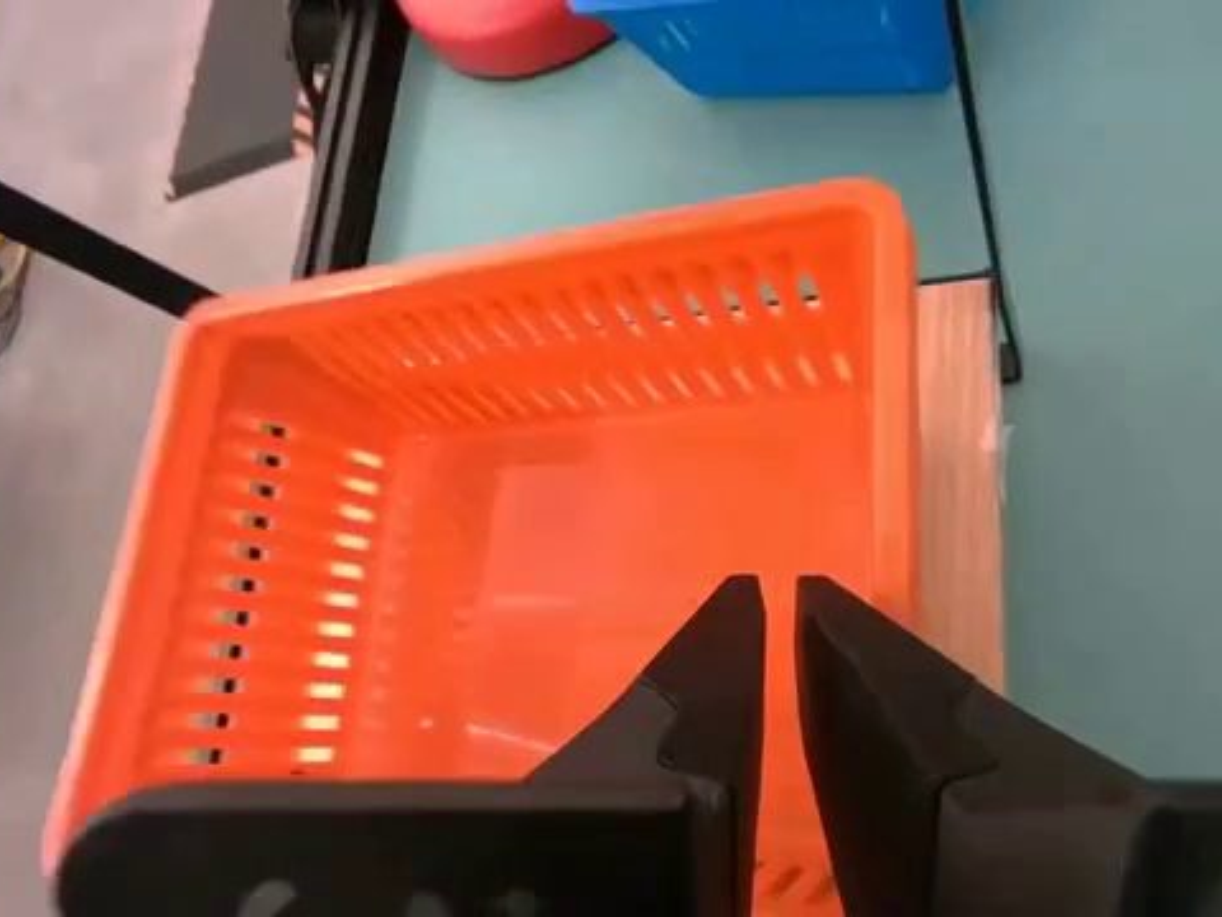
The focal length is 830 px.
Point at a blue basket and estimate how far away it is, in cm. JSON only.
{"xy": [734, 47], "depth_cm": 23.8}
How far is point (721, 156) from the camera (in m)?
0.267
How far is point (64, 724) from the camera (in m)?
1.617
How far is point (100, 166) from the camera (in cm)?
215.8
